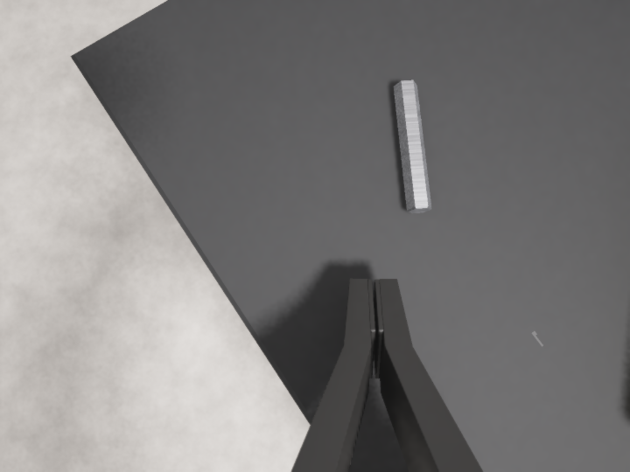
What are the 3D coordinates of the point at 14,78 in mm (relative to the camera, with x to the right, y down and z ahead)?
(-763, -401, 1201)

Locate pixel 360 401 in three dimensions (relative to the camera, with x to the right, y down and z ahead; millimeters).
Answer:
(13, 47, 133)

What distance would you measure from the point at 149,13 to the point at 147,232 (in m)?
0.97

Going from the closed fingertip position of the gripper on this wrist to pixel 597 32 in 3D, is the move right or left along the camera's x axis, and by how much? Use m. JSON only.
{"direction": "right", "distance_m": 0.100}

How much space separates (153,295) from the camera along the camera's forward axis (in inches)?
42.80

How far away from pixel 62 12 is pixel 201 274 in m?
0.80

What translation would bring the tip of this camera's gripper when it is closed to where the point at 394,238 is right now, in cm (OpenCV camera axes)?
(1.0, -2.3, 1.5)

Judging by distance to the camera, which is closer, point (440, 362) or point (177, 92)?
point (440, 362)

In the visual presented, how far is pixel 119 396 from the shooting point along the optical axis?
1.04m

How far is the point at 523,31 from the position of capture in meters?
0.20

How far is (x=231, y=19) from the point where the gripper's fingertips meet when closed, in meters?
0.13

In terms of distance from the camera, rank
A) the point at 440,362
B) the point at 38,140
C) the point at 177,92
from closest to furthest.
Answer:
the point at 440,362, the point at 177,92, the point at 38,140

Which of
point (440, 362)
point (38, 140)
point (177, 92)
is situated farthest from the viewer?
point (38, 140)

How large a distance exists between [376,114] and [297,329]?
92 millimetres

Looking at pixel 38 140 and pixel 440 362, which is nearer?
pixel 440 362

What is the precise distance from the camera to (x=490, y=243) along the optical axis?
18.3 cm

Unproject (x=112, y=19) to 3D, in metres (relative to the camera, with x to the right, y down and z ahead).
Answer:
(-0.530, -0.566, 1.237)

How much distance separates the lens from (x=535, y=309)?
0.18m

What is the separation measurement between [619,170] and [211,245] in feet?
0.54

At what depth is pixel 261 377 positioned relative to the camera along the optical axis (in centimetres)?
104.9

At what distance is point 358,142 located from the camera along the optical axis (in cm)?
19.1

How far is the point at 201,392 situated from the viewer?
3.419 ft

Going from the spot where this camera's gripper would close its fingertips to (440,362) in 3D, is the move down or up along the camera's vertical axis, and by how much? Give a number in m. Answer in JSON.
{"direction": "down", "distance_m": 0.022}

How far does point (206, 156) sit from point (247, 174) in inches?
0.73

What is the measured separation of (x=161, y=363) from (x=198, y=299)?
0.525ft

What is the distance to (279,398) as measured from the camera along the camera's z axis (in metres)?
1.04
